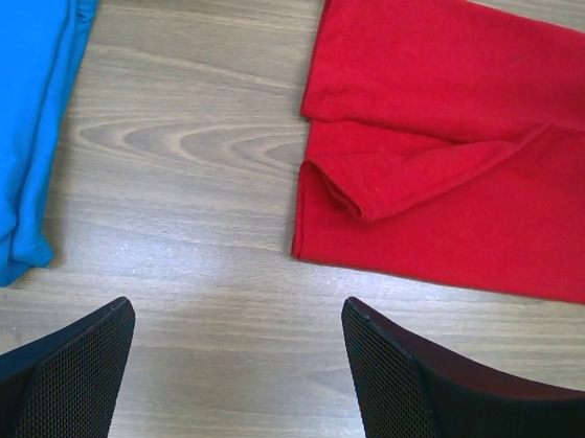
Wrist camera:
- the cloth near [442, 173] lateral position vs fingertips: right by 13.8 centimeters
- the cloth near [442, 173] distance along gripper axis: 14.4 centimeters
